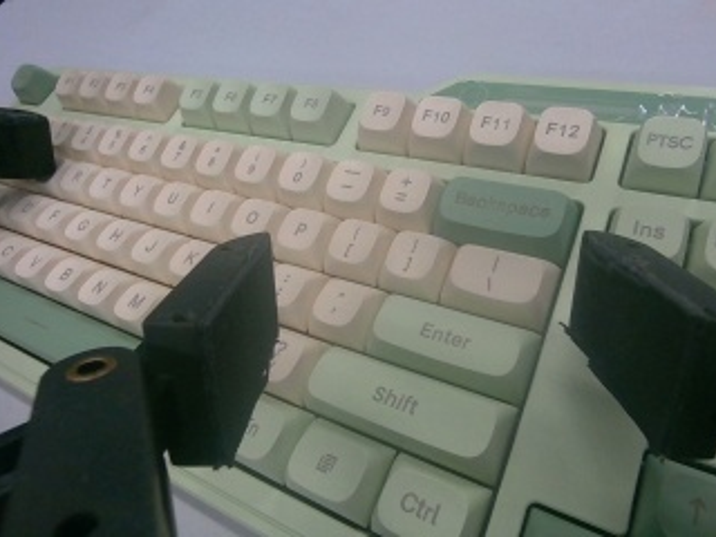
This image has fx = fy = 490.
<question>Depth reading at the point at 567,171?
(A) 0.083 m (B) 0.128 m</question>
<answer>(B)</answer>
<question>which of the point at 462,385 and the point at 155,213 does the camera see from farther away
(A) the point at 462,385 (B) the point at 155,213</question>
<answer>(B)</answer>
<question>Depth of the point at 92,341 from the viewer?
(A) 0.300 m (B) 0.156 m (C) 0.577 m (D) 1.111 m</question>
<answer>(B)</answer>
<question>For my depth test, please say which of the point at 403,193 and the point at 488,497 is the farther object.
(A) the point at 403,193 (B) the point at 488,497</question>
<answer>(A)</answer>
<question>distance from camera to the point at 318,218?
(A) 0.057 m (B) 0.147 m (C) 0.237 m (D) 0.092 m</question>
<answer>(B)</answer>
